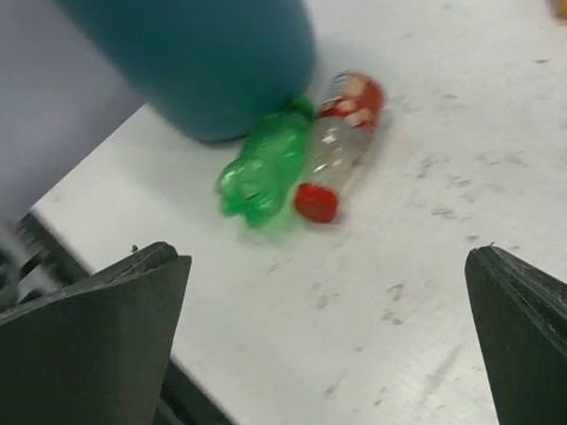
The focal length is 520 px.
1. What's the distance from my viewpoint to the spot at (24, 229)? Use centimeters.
Estimated at 64.5 centimeters.
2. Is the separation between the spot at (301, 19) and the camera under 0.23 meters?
No
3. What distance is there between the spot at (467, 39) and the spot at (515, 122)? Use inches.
Just about 5.4 inches.
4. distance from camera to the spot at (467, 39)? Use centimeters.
About 52.9 centimeters from the camera.
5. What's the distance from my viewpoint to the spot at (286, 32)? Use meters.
Looks like 0.506 meters.
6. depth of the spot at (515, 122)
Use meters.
That's 0.439 meters.
